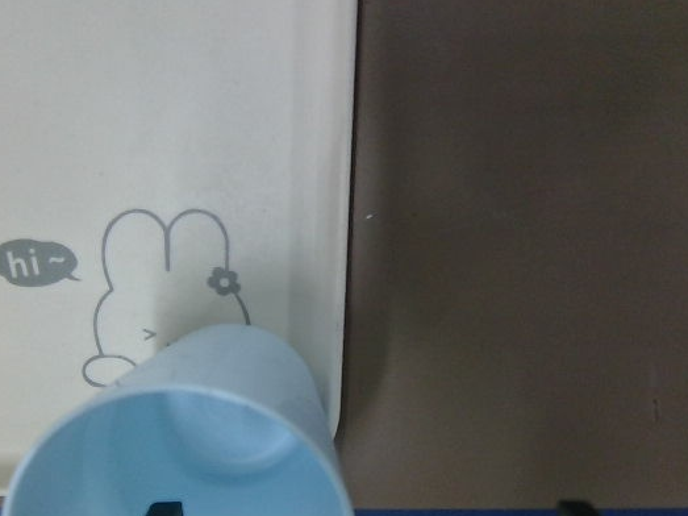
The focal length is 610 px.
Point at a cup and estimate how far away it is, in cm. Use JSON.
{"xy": [215, 427], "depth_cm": 21.5}
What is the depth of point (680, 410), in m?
0.217
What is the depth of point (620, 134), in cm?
19.5
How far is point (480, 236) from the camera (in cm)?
20.3
